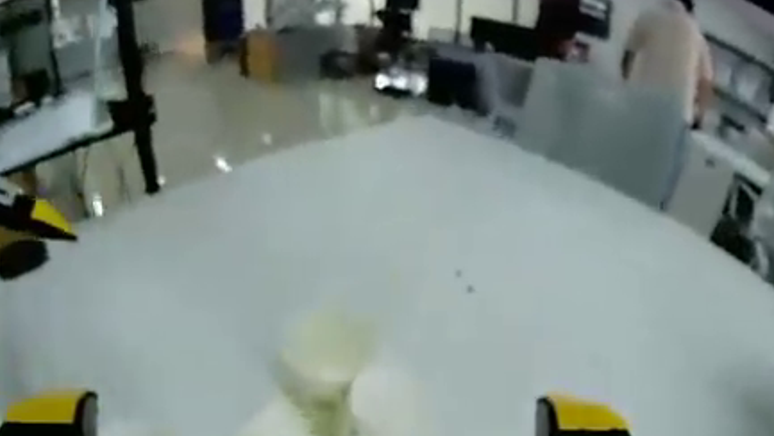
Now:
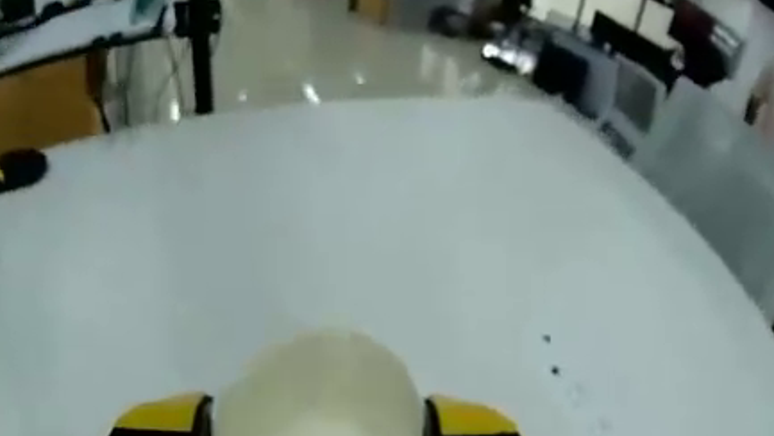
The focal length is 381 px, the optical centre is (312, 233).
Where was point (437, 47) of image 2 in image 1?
[331, 91]
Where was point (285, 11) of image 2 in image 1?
[185, 89]
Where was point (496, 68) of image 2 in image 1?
[390, 96]
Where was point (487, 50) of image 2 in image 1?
[379, 82]
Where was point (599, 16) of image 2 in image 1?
[476, 21]
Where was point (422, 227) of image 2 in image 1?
[347, 230]
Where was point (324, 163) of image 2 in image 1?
[264, 206]
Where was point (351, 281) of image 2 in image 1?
[307, 273]
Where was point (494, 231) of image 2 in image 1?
[400, 220]
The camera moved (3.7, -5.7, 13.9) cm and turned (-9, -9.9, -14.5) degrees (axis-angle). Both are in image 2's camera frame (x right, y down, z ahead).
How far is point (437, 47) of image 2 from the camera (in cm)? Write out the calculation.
In image 1: (331, 91)
Lens distortion: too large to triangulate
Depth by eye ≈ 406.4 cm
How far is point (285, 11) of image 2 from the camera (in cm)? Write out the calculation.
In image 1: (185, 89)
Lens distortion: too large to triangulate
Depth by eye ≈ 424.9 cm
